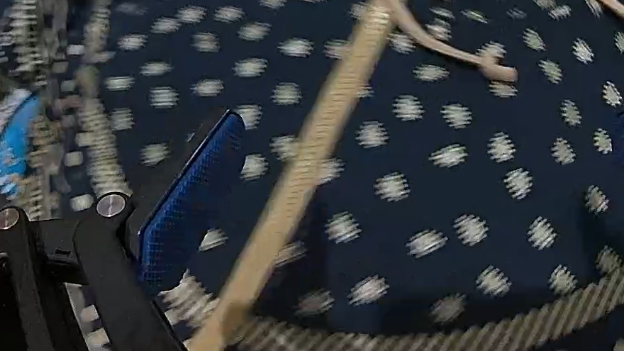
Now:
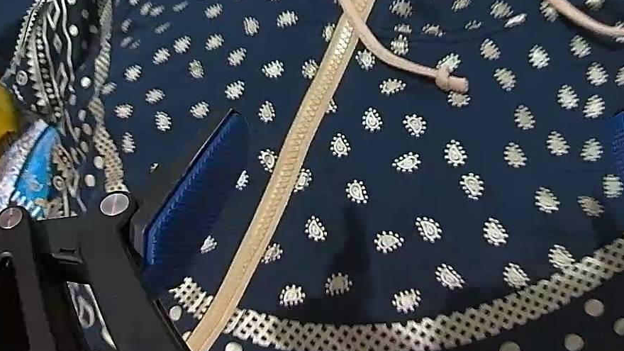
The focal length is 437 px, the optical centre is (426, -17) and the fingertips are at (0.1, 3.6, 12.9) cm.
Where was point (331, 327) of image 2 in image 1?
[363, 337]
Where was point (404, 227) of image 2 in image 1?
[446, 226]
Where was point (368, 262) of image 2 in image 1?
[406, 264]
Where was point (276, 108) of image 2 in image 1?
[301, 89]
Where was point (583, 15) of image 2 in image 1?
out of view
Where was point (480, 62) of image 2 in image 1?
[524, 52]
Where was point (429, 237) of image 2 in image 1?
[473, 238]
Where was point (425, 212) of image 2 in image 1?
[469, 210]
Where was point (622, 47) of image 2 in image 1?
out of view
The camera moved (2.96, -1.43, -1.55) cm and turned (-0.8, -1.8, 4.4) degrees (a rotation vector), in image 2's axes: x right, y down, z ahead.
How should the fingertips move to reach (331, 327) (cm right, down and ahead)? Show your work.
In image 1: (363, 337)
Lens distortion: too large to triangulate
Depth by eye ≈ 13.8 cm
Right of the camera ≈ -4.0 cm
Down from the camera ≈ 14.5 cm
From the fingertips = (right, down, depth) − fingertips = (-4.0, 14.5, 13.8) − (0.1, 3.6, 12.9) = (-4.1, 10.9, 0.9) cm
If I closed now, would that point be between the fingertips? no
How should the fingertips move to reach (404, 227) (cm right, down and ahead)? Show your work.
In image 1: (446, 226)
Lens distortion: too large to triangulate
Depth by eye ≈ 17.1 cm
Right of the camera ≈ -1.0 cm
Down from the camera ≈ 10.8 cm
From the fingertips = (right, down, depth) − fingertips = (-1.0, 10.8, 17.1) − (0.1, 3.6, 12.9) = (-1.1, 7.2, 4.2) cm
If I closed now, would that point be between the fingertips? no
